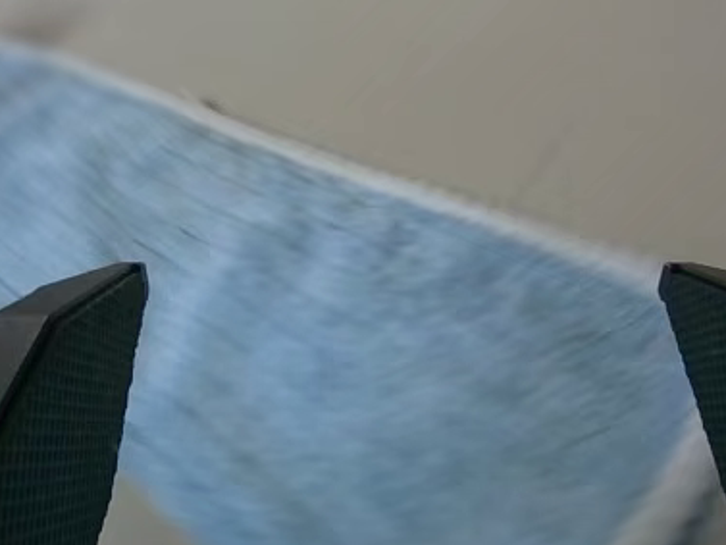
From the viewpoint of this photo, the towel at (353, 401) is 0.192 metres away.
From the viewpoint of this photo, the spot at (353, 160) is 0.250 metres away.
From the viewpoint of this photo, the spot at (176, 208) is 0.262 metres away.
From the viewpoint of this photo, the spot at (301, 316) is 0.214 metres away.
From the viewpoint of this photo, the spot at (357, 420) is 0.189 metres away.
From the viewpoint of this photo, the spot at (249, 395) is 0.204 metres away.
